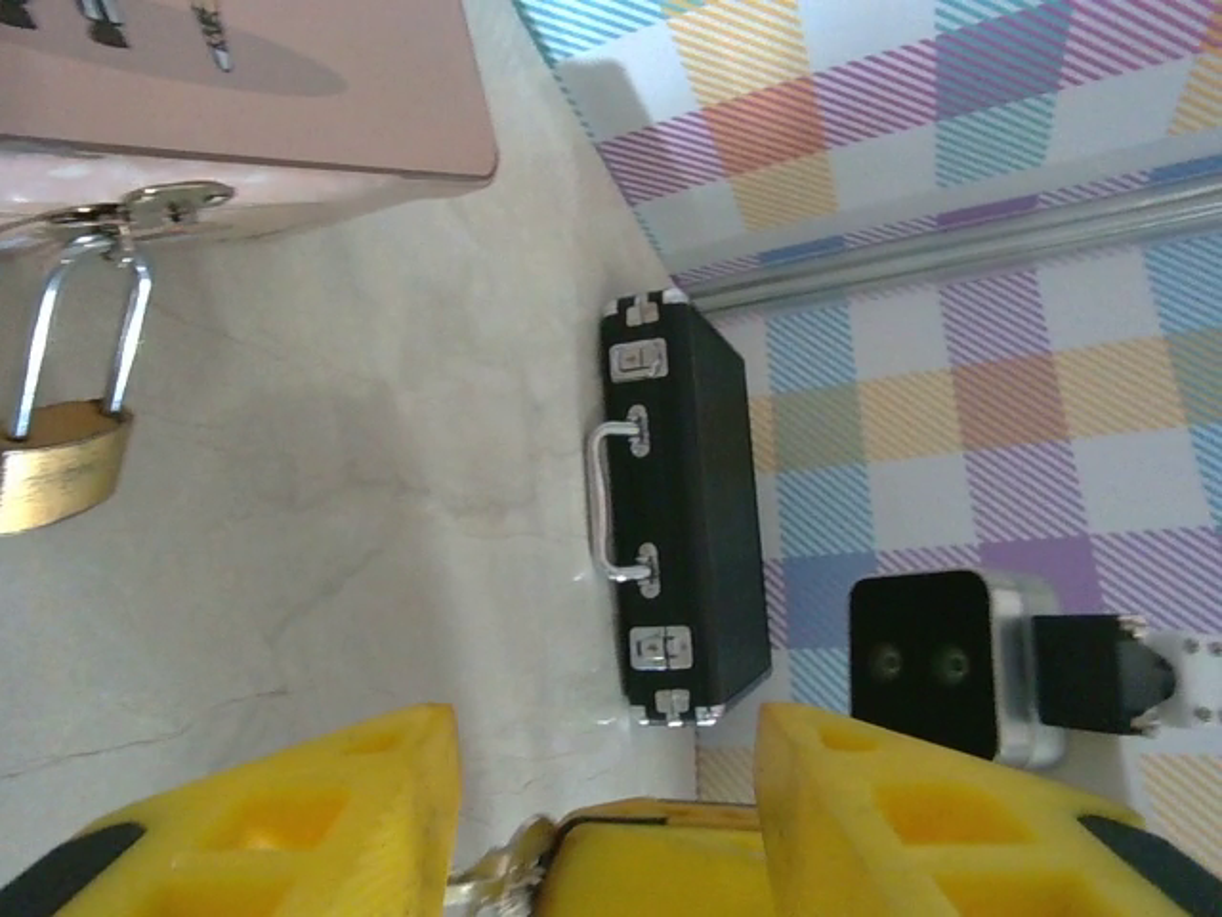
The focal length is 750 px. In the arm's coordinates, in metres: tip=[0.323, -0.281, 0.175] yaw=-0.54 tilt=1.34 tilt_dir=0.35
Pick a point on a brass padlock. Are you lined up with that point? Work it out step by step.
Brass padlock: at (62, 449)
Spot straight below the gripper: left of the image
Offset right in the image ≈ 0.004 m
Offset up in the image ≈ 0.062 m
Image right, in the arm's axes = (cos(yaw), sin(yaw)) = (cos(-0.54), sin(-0.54)) = (0.858, -0.514)
Image up, in the arm's axes = (-sin(yaw), cos(yaw)) = (0.514, 0.858)
Move = offset right × image right + offset up × image up = 0.004 × (0.858, -0.514) + 0.062 × (0.514, 0.858) = (0.035, 0.051) m
Target = tip + move = (0.323, -0.281) + (0.035, 0.051) = (0.358, -0.230) m
Length of the move = √(0.035² + 0.051²) = 0.062 m
Lined up (within 0.02 m)? 0.062 ≥ 0.02, so no
